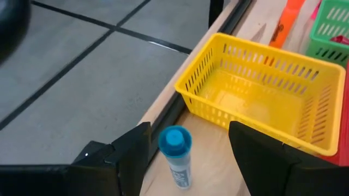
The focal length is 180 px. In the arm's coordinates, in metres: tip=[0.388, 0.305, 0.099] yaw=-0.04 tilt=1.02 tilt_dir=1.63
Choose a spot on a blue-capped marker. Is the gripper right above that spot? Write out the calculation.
Blue-capped marker: pixel (175, 158)
Where the gripper would land: (199, 175)
Error right in the image ≈ -0.009 m
Error up in the image ≈ -0.018 m, after correcting for the viewing angle (in raw pixels, the point is above the landing spot)
Image right, in the arm's axes = (cos(yaw), sin(yaw)) = (cos(-0.04), sin(-0.04)) = (0.999, -0.040)
Image up, in the arm's axes = (-sin(yaw), cos(yaw)) = (0.040, 0.999)
Move = error right × image right + error up × image up = -0.009 × (0.999, -0.040) + (-0.018) × (0.040, 0.999) = (-0.010, -0.018) m
New position = tip + move = (0.388, 0.305) + (-0.010, -0.018) = (0.378, 0.287) m
Length of the move = √((-0.010)² + (-0.018)²) = 0.021 m
Lined up (within 0.02 m)? 0.021 ≥ 0.02, so no
